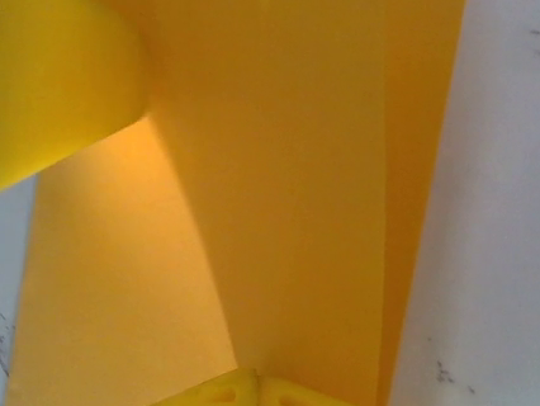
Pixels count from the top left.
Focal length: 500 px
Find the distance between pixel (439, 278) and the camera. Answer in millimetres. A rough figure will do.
79mm.
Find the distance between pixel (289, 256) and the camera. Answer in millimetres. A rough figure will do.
91mm.
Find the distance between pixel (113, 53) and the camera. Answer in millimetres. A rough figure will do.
82mm.
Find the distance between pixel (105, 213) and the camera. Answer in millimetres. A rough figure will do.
116mm.
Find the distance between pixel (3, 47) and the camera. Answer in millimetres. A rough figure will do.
60mm.
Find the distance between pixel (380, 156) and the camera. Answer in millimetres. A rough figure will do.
83mm.
